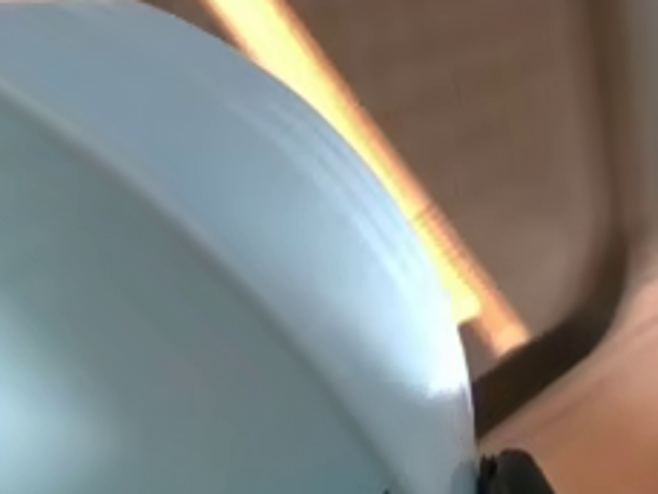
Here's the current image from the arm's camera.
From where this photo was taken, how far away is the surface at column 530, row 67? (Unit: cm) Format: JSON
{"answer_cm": 33.7}

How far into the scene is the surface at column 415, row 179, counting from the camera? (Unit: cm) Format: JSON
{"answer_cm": 30.5}

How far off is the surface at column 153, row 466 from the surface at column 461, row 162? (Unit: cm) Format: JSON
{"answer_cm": 20.2}

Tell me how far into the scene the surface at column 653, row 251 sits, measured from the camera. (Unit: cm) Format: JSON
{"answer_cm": 40.6}

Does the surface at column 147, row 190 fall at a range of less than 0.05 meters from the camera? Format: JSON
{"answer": false}

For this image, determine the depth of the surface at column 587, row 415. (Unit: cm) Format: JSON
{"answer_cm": 39.0}

